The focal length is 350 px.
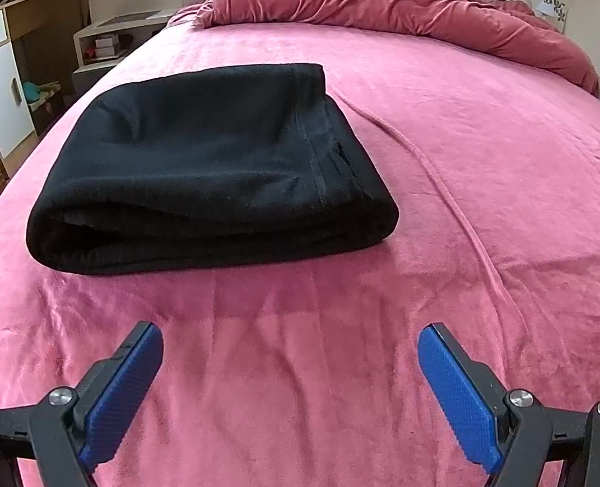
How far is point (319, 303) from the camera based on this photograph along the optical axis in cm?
23.5

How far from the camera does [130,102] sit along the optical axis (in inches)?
11.28

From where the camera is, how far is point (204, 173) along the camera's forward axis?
224 mm

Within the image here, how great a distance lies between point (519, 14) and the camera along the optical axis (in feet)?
3.46

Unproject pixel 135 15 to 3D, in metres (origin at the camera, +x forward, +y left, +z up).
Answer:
(1.303, 0.819, 1.135)

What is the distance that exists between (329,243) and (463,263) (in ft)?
0.38

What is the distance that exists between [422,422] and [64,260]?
0.881 feet

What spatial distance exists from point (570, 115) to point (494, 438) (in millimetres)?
895

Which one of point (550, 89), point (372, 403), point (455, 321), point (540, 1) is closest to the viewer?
point (372, 403)

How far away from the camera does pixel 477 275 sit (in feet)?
0.84

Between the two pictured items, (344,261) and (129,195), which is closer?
(129,195)

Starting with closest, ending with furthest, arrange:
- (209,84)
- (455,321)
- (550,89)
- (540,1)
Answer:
(455,321), (209,84), (550,89), (540,1)

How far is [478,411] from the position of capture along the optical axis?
70 millimetres

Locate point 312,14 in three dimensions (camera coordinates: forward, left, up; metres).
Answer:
(0.876, -0.043, 0.692)

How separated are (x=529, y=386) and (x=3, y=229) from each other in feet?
1.65

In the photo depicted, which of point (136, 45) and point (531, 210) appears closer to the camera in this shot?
point (531, 210)

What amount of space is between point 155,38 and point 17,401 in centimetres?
104.0

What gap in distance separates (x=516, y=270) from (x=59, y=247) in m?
0.37

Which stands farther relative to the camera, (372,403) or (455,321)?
(455,321)

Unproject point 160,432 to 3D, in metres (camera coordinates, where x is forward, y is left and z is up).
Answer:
(0.166, 0.079, -0.111)

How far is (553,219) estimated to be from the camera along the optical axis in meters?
0.32

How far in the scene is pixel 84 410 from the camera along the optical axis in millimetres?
63

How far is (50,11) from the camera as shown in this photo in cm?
118.6
